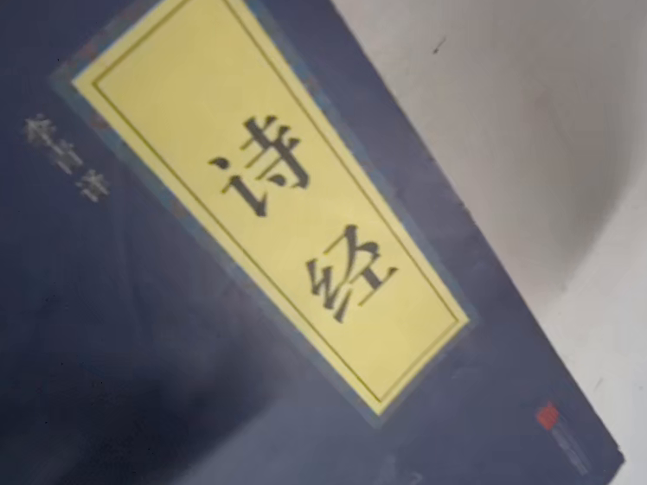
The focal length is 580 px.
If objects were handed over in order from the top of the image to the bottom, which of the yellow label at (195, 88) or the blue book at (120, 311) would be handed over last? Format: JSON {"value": "the blue book"}
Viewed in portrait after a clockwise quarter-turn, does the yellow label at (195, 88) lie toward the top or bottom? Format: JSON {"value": "top"}
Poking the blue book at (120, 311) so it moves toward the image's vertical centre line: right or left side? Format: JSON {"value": "left"}
